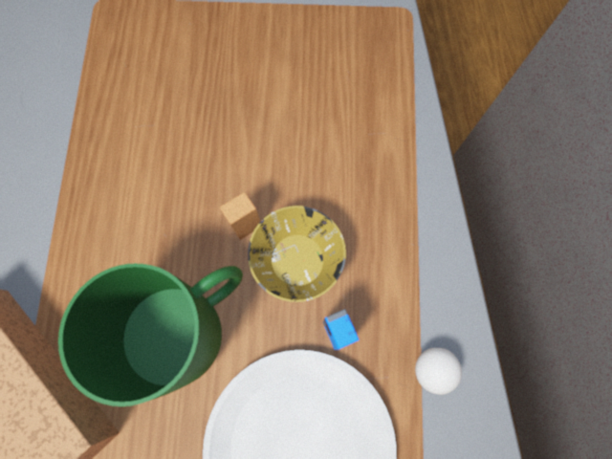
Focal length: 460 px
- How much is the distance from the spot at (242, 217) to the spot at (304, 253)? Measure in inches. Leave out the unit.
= 3.0
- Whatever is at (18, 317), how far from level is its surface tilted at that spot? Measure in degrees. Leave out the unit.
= 90
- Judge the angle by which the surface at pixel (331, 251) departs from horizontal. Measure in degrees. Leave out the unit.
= 63
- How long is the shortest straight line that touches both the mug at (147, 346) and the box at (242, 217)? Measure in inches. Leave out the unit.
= 1.5
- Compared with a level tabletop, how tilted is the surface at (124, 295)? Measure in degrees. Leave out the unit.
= 88
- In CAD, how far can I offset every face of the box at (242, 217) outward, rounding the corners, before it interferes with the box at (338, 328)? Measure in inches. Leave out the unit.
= 4.2
